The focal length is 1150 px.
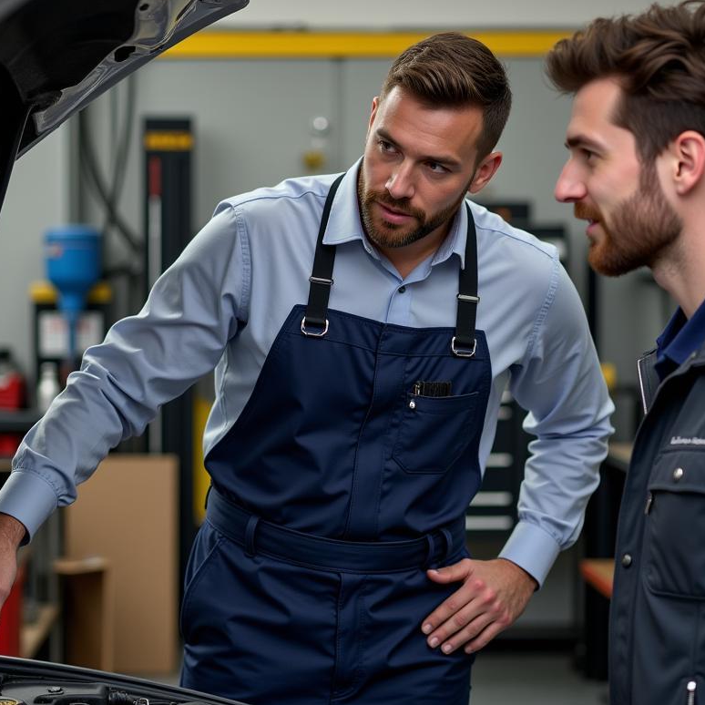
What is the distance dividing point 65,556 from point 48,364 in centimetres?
78

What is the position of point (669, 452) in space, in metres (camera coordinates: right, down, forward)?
(0.32, 0.10, 1.17)

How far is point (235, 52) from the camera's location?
4.94m

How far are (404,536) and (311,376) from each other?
0.28 m

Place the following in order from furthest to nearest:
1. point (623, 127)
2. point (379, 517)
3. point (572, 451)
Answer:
point (572, 451)
point (379, 517)
point (623, 127)

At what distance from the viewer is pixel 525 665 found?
480 cm

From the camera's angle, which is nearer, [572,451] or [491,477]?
[572,451]

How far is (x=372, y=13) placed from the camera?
5.11 metres

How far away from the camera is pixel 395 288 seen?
174 cm

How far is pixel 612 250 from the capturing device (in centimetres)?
120

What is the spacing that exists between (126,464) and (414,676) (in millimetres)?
2954

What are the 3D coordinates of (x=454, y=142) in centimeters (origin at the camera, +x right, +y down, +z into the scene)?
(15, -30, 166)

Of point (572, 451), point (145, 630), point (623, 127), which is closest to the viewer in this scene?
point (623, 127)

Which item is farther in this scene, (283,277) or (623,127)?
(283,277)

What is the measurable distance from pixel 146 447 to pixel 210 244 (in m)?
3.19

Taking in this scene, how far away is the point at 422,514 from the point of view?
1722 mm

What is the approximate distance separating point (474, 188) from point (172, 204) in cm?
305

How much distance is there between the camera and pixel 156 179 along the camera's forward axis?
4685mm

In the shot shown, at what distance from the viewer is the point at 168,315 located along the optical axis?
5.65 ft

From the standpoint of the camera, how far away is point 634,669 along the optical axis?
3.85ft

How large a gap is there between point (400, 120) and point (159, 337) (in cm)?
48

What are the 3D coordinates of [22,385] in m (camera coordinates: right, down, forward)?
(-1.33, 0.13, 4.60)

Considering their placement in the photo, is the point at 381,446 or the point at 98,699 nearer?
the point at 98,699
